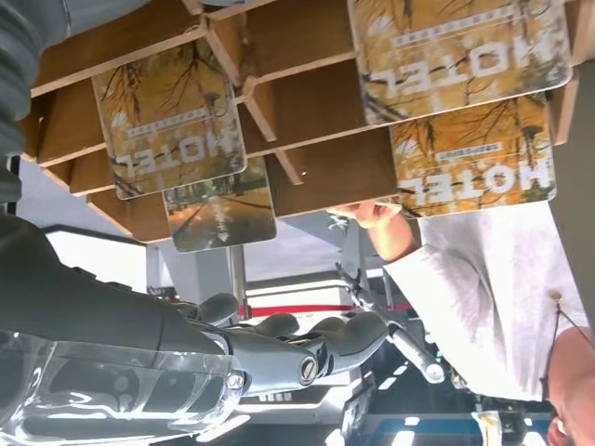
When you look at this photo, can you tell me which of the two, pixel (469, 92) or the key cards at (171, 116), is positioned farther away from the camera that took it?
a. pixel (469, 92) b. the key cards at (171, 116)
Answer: b
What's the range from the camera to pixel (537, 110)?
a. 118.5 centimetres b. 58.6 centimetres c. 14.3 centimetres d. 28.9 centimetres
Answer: c
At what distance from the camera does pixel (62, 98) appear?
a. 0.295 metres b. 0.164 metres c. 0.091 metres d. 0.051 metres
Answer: b
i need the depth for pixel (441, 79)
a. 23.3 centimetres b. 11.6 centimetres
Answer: b
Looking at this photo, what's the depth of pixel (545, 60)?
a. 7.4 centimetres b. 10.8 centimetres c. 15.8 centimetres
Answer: b
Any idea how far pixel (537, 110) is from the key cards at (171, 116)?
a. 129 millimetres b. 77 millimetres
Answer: a
